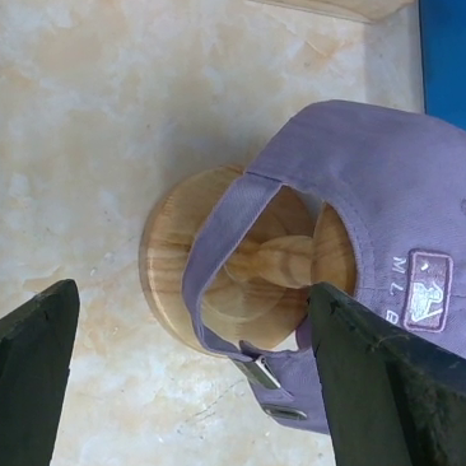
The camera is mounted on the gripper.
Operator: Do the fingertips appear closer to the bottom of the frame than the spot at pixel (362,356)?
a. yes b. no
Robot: b
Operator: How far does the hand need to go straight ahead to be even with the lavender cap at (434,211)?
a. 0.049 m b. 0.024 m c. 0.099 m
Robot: a
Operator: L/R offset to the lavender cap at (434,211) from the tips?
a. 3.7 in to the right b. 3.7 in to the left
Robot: a
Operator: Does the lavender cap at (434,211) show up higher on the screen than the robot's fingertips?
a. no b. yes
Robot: b
